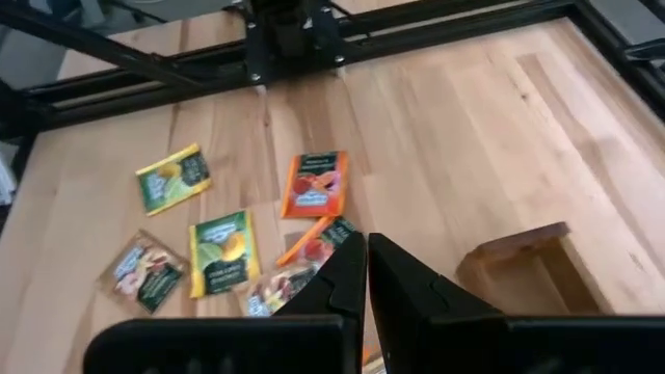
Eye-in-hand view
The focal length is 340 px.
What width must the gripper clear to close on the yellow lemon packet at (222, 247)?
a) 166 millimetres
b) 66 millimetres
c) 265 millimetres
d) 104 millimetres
b)
